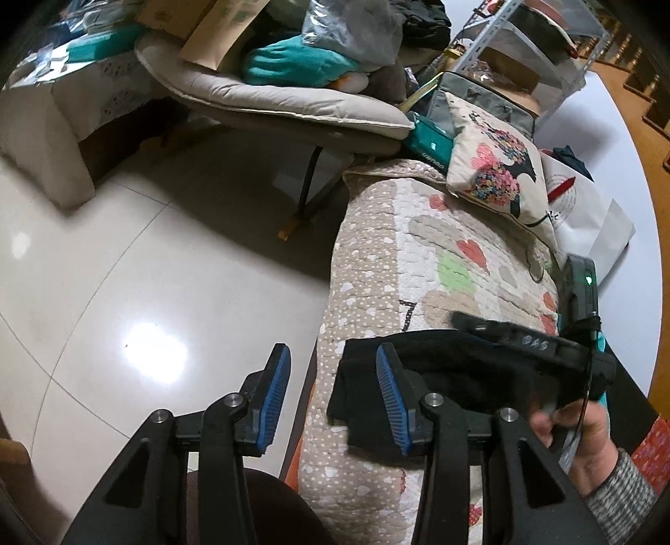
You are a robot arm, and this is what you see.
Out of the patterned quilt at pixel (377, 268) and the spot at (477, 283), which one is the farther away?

The spot at (477, 283).

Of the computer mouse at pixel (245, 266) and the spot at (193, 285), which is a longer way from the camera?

Computer mouse not visible.

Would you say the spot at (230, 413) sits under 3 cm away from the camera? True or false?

False.

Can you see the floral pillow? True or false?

True.

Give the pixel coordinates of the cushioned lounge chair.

(272, 97)

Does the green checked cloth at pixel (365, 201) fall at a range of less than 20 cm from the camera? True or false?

Can't see any green checked cloth.

